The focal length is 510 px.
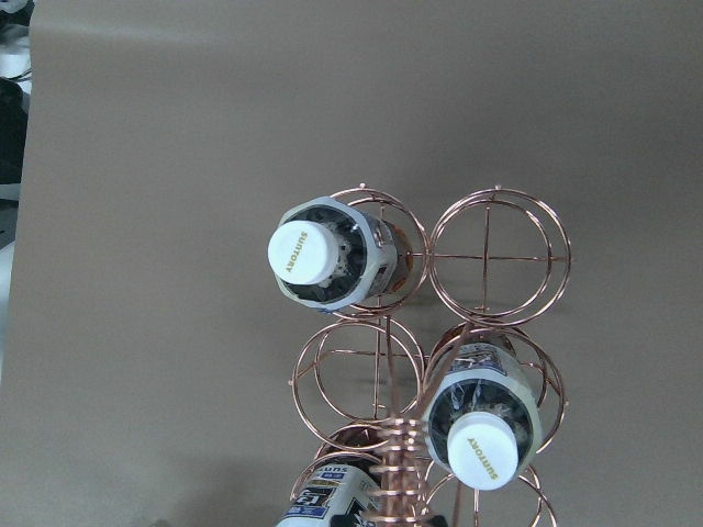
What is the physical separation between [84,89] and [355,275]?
1.232 ft

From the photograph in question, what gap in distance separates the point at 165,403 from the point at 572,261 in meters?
0.419

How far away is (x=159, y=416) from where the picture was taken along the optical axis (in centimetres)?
51.1

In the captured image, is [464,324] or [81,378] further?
[81,378]

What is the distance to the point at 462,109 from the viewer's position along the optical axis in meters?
0.481

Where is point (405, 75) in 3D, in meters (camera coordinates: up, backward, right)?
(0.181, -0.483, 0.051)

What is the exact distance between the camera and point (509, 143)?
48.0cm

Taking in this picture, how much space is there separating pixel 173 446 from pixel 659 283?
495mm

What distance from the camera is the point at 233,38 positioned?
1.610 feet

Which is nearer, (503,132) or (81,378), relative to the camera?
(503,132)

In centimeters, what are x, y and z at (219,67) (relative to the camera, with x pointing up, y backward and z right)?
(19.2, -49.2, -12.8)

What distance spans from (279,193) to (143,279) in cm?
16.0

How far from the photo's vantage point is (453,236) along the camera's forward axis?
48.7cm

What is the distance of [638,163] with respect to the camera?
18.61 inches

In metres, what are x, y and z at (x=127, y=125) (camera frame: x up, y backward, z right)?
(0.138, -0.500, -0.219)

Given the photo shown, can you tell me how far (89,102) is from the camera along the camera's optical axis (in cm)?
50.1

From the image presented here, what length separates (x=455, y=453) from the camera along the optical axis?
0.869 ft

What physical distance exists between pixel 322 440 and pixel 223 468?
10.4 centimetres

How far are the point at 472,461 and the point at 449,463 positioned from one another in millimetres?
21

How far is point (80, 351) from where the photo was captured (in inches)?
20.19
